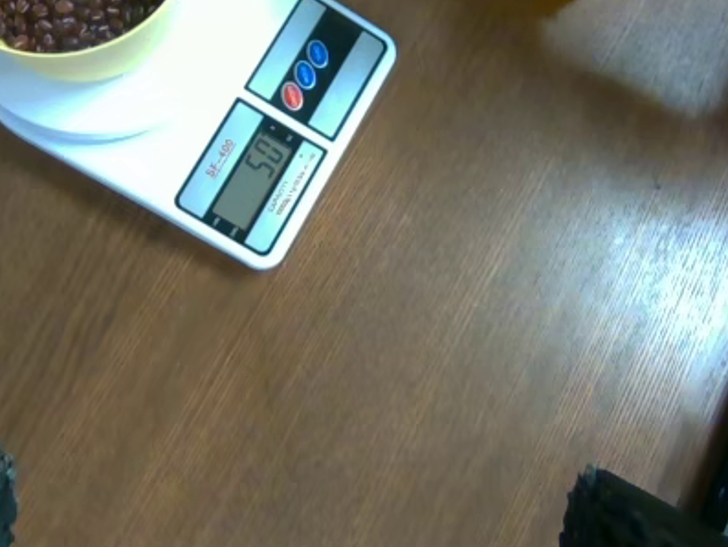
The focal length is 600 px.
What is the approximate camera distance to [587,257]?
350 millimetres

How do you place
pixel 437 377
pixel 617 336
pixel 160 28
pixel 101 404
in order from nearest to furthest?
pixel 160 28 → pixel 101 404 → pixel 437 377 → pixel 617 336

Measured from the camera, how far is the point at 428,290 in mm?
331

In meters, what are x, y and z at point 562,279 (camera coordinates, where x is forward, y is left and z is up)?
(0.344, -0.109, -0.004)

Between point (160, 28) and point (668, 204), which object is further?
point (668, 204)

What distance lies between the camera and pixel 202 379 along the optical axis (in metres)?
0.302

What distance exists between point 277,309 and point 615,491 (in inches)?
9.44

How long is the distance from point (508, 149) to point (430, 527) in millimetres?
213

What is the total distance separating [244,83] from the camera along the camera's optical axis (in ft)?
1.029

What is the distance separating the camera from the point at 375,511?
303 millimetres

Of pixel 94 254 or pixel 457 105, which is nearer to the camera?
pixel 94 254

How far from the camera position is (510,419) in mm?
324

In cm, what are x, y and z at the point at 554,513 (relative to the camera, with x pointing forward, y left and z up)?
(31.8, -9.8, -12.5)

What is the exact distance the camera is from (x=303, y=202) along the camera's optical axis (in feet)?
1.028

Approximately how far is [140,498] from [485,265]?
220 millimetres

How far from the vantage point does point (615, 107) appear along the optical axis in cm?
37.2

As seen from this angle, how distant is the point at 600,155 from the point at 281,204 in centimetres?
19.1

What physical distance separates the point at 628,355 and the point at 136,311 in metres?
0.268

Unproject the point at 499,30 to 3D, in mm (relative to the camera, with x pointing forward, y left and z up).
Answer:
(370, -80, 146)

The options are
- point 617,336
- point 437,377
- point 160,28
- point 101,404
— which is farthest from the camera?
point 617,336

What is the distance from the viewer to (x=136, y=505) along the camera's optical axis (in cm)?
28.4

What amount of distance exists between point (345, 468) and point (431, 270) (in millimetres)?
115

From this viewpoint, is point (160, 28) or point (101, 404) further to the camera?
point (101, 404)
